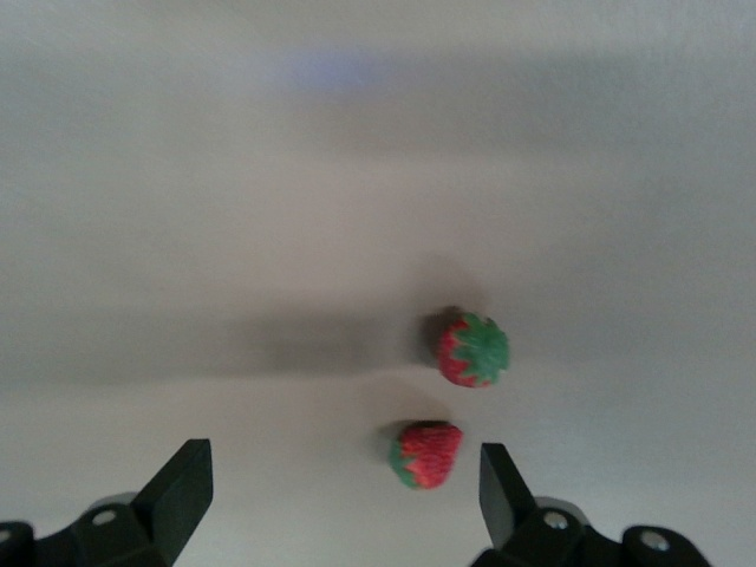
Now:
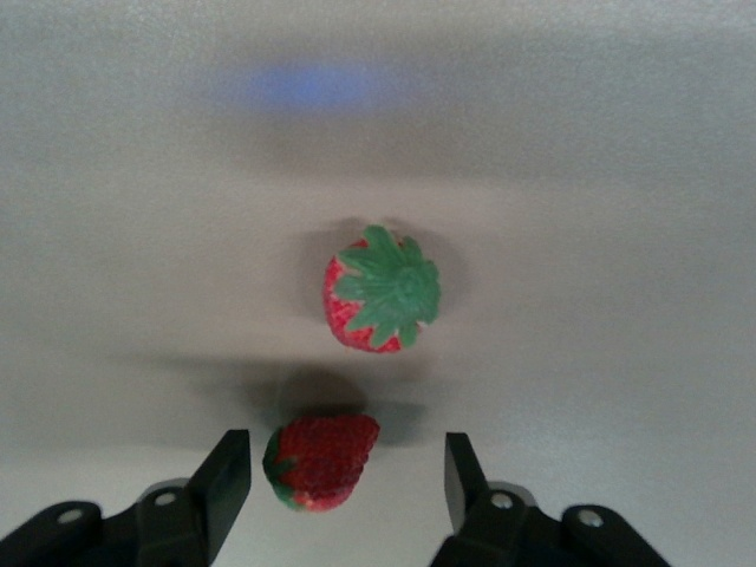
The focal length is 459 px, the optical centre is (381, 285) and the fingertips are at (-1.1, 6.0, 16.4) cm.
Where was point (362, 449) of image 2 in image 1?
[457, 449]
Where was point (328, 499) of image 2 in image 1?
[435, 481]
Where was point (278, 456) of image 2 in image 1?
[404, 453]
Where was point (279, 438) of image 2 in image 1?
[401, 442]
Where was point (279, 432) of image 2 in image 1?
[400, 439]
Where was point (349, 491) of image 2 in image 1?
[446, 476]
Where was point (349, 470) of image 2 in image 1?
[451, 463]
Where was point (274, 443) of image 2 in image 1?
[398, 447]
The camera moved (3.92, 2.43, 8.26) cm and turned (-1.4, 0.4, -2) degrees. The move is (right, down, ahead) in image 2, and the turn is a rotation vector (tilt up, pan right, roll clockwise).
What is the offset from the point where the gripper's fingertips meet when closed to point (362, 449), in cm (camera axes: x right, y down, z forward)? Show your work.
In image 1: (457, 449)
Lens distortion: small
Corrected for the turn = (457, 449) rotated by (1.4, -0.4, 2) degrees = (448, 439)
Shift in x = 448 - 362 = 86 px
Pixels from centre = 448 - 381 = 67 px
Depth = (focal length * move right - pixels from centre * move ahead) / shift = (459 * 3.92 - 67 * 8.26) / 86 = (1799.28 - 553.42) / 86 = 1245.86 / 86 = 14.5 cm
Right of the camera = (x - centre x) * depth / focal length = (362 - 381) * 14.5 / 459 = -0.6 cm
Down from the camera = (y - centre y) * depth / focal length = (449 - 285) * 14.5 / 459 = 5.2 cm
From the fingertips = (right, down, depth) - fingertips = (-0.6, 5.2, 14.5) - (-1.1, 6.0, 16.4) = (0.5, -0.8, -1.9) cm
If I closed now, would that point be between the fingertips? yes
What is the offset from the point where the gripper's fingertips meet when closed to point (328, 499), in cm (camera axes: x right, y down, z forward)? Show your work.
In image 1: (435, 481)
Lens distortion: small
Corrected for the turn = (435, 481) rotated by (1.4, -0.4, 2) degrees = (425, 469)
Shift in x = 425 - 328 = 97 px
Pixels from centre = 425 - 381 = 44 px
Depth = (focal length * move right - pixels from centre * move ahead) / shift = (459 * 3.92 - 44 * 8.26) / 97 = (1799.28 - 363.44) / 97 = 1435.84 / 97 = 14.8 cm
Right of the camera = (x - centre x) * depth / focal length = (328 - 381) * 14.8 / 459 = -1.7 cm
Down from the camera = (y - centre y) * depth / focal length = (499 - 285) * 14.8 / 459 = 6.9 cm
From the fingertips = (right, down, depth) - fingertips = (-1.7, 6.9, 14.8) - (-1.1, 6.0, 16.4) = (-0.6, 0.9, -1.6) cm
If I closed now, would that point be between the fingertips? yes
